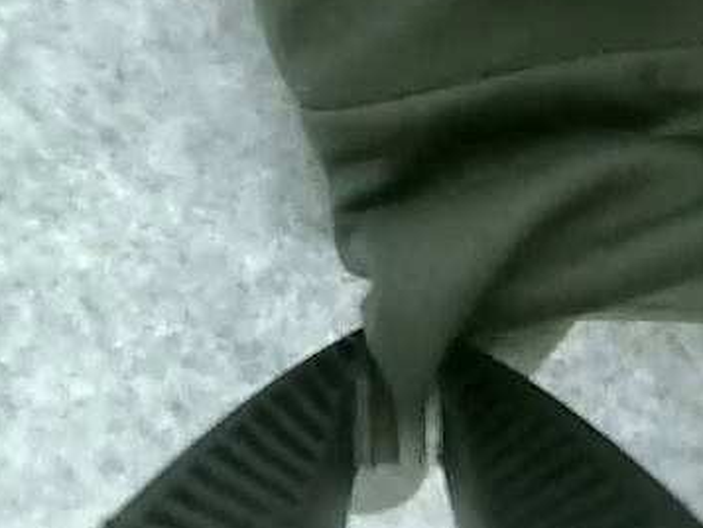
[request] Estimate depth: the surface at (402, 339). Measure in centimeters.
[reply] 12.5
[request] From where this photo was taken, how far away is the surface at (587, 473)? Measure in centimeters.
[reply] 9.9
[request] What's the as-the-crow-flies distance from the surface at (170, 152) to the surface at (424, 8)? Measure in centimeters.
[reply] 4.8
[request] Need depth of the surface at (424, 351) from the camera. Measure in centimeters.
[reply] 12.5
